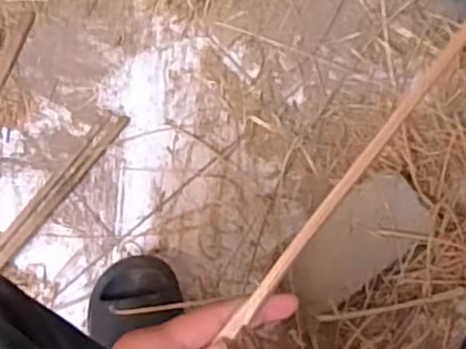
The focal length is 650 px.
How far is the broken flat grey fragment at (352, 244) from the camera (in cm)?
82.4
